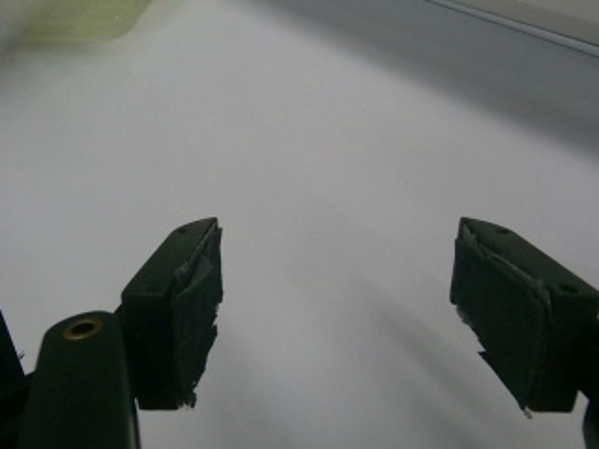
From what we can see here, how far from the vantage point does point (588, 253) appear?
14.4 cm

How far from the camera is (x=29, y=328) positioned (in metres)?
0.197

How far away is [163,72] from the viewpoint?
0.265 meters

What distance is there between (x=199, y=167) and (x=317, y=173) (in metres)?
0.066

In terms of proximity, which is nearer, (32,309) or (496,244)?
(496,244)

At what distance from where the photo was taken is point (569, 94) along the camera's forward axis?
175mm

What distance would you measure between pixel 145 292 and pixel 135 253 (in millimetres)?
144

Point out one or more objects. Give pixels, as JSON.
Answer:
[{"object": "green container", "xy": [66, 14]}]

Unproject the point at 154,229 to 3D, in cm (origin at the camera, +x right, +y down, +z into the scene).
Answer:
(-7.3, 0.2, 20.5)

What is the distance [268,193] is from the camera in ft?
0.644

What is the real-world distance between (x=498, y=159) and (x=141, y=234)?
0.171m

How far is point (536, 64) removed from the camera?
18.7 cm

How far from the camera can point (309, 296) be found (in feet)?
0.545

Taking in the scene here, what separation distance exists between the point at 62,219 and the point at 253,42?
0.155 meters

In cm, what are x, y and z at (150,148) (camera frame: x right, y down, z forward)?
(-8.5, -4.4, 23.4)

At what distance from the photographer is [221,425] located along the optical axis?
0.497ft

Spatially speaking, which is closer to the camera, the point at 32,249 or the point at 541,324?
the point at 541,324

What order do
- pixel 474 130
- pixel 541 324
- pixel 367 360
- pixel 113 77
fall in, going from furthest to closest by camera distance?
pixel 113 77, pixel 474 130, pixel 367 360, pixel 541 324
